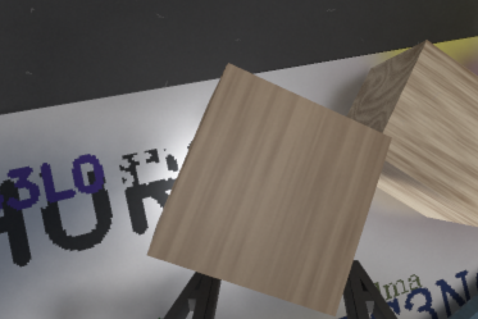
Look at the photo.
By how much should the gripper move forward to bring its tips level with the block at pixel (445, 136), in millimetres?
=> 13 mm.
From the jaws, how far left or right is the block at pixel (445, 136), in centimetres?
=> Right by 5.3 cm.
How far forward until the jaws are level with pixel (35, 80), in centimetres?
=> 2.3 cm.
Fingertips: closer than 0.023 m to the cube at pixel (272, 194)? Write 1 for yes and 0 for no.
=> 0
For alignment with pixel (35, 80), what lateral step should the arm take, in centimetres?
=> Left by 8.3 cm.
